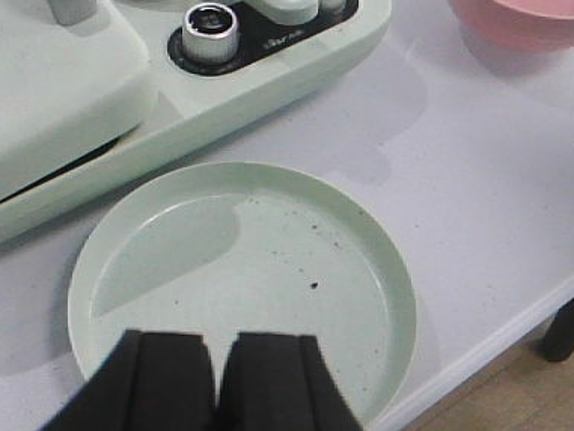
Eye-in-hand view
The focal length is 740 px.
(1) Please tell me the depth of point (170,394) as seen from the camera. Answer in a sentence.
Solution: The camera sees point (170,394) at a depth of 9.7 cm.
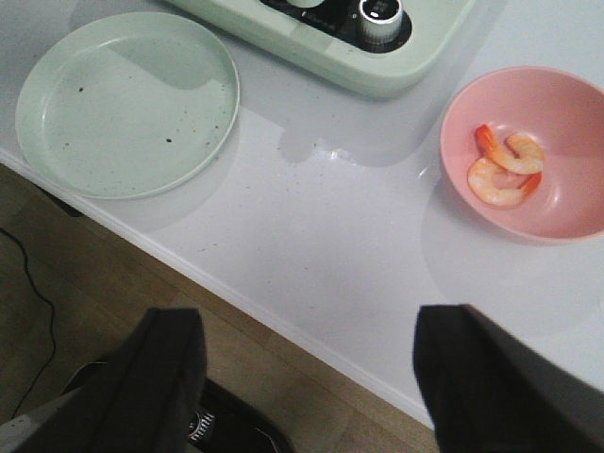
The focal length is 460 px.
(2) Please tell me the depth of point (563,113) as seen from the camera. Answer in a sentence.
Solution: The camera sees point (563,113) at a depth of 34.9 cm.
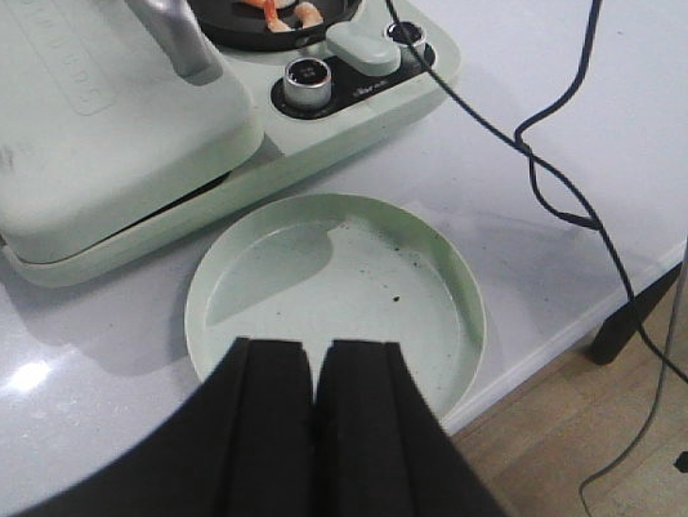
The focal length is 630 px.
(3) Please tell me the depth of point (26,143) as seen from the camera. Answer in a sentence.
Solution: The camera sees point (26,143) at a depth of 34.7 cm.
